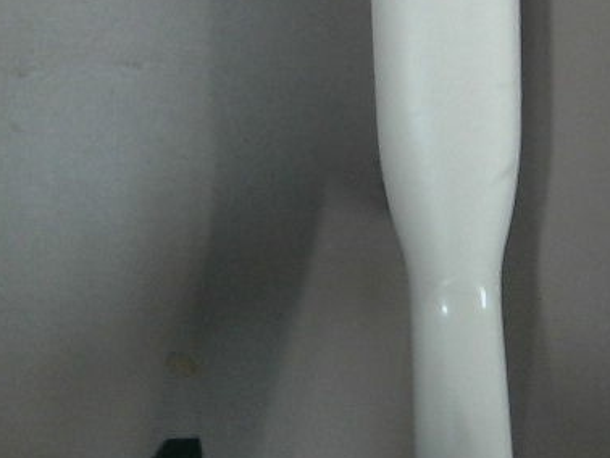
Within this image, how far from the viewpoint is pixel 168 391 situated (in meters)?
0.26

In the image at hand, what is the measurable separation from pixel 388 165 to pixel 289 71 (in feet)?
0.23

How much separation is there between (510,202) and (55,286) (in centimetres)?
15.3

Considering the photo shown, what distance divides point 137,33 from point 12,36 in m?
0.04

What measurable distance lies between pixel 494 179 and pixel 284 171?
8.3 centimetres

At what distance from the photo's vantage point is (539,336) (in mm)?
246

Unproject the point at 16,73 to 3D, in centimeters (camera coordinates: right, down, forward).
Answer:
(-9.5, -5.2, 25.5)

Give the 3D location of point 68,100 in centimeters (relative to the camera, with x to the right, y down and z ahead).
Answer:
(-7.8, -4.3, 25.4)

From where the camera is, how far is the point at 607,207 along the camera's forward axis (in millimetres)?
242

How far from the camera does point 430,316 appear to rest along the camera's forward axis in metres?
0.19

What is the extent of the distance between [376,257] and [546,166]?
64 millimetres

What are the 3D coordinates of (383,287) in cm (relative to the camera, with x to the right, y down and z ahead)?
(2.6, 2.0, 24.9)

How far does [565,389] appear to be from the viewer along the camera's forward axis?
24.7 centimetres

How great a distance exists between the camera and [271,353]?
25.4cm

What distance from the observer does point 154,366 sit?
10.13 inches

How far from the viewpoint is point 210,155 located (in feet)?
0.82

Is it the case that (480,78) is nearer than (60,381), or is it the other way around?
(480,78)

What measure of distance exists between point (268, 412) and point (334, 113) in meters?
0.10

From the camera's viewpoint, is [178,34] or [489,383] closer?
[489,383]

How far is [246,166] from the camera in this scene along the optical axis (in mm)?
250
